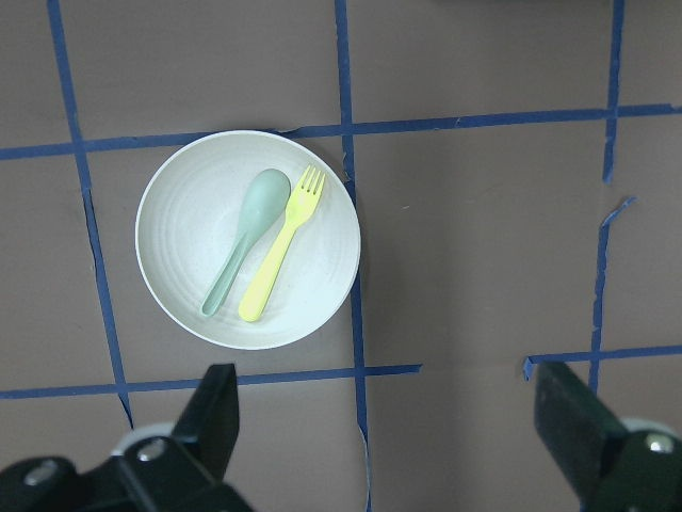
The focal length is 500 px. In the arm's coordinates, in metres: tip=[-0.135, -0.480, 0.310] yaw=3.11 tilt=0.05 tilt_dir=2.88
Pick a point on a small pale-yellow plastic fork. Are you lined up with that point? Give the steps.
Small pale-yellow plastic fork: at (304, 200)
Going straight down, the gripper lands at: (354, 227)
Gap right in the picture ≈ -0.045 m
Gap up in the picture ≈ 0.024 m
Picture right, in the arm's axes = (cos(yaw), sin(yaw)) = (cos(3.11), sin(3.11)) = (-1.000, 0.032)
Picture up, in the arm's axes = (-sin(yaw), cos(yaw)) = (-0.032, -1.000)
Move = gap right × picture right + gap up × picture up = -0.045 × (-1.000, 0.032) + 0.024 × (-0.032, -1.000) = (0.044, -0.025) m
Goal = tip + move = (-0.135, -0.480) + (0.044, -0.025) = (-0.091, -0.505) m
Length of the move = √(0.044² + (-0.025)²) = 0.051 m
Lined up (within 0.02 m)? 0.051 ≥ 0.02, so no
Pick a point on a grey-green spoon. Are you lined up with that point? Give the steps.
Grey-green spoon: at (266, 197)
Going straight down, the gripper lands at: (354, 227)
Gap right in the picture ≈ -0.078 m
Gap up in the picture ≈ 0.027 m
Picture right, in the arm's axes = (cos(yaw), sin(yaw)) = (cos(3.11), sin(3.11)) = (-1.000, 0.032)
Picture up, in the arm's axes = (-sin(yaw), cos(yaw)) = (-0.032, -1.000)
Move = gap right × picture right + gap up × picture up = -0.078 × (-1.000, 0.032) + 0.027 × (-0.032, -1.000) = (0.077, -0.029) m
Goal = tip + move = (-0.135, -0.480) + (0.077, -0.029) = (-0.058, -0.509) m
Length of the move = √(0.077² + (-0.029)²) = 0.082 m
Lined up (within 0.02 m)? 0.082 ≥ 0.02, so no
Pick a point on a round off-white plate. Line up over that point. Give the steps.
Round off-white plate: at (188, 212)
Going straight down, the gripper lands at: (354, 227)
Gap right in the picture ≈ -0.152 m
Gap up in the picture ≈ 0.013 m
Picture right, in the arm's axes = (cos(yaw), sin(yaw)) = (cos(3.11), sin(3.11)) = (-1.000, 0.032)
Picture up, in the arm's axes = (-sin(yaw), cos(yaw)) = (-0.032, -1.000)
Move = gap right × picture right + gap up × picture up = -0.152 × (-1.000, 0.032) + 0.013 × (-0.032, -1.000) = (0.152, -0.018) m
Goal = tip + move = (-0.135, -0.480) + (0.152, -0.018) = (0.017, -0.498) m
Length of the move = √(0.152² + (-0.018)²) = 0.153 m
Already lined up (within 0.02 m)? 0.153 ≥ 0.02, so no
